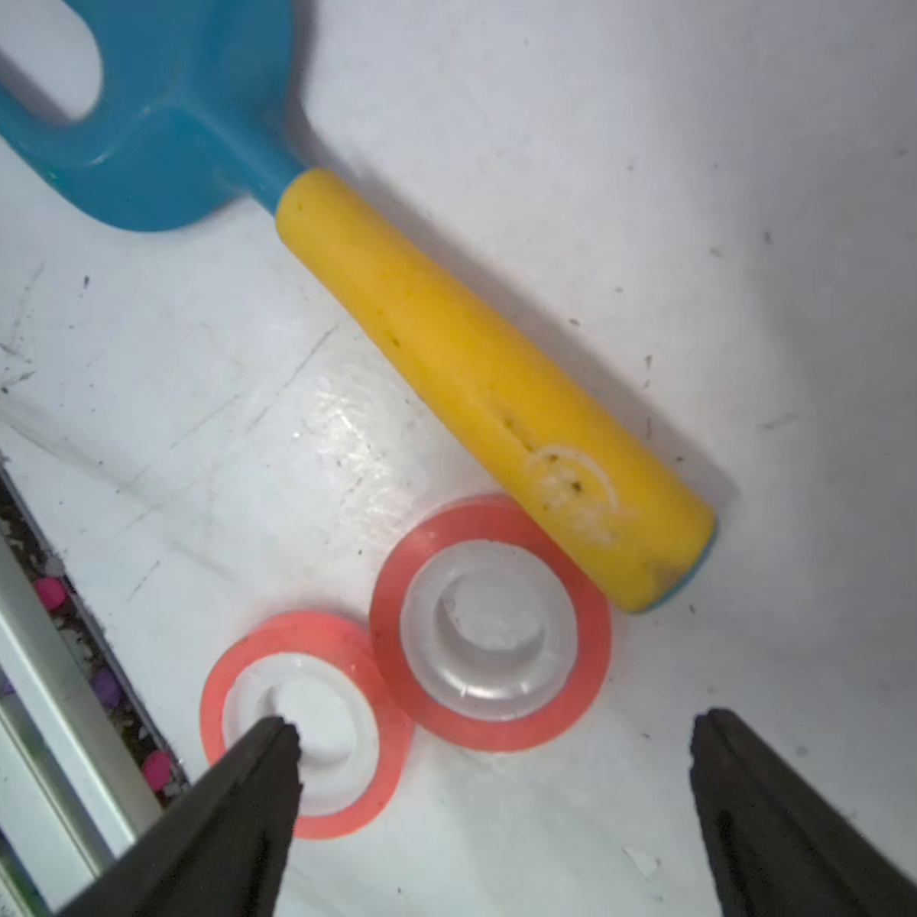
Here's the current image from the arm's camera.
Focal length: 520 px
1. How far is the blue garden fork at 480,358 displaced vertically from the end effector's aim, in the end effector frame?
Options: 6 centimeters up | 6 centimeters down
6 centimeters up
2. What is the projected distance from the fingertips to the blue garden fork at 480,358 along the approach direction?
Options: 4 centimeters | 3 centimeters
3 centimeters
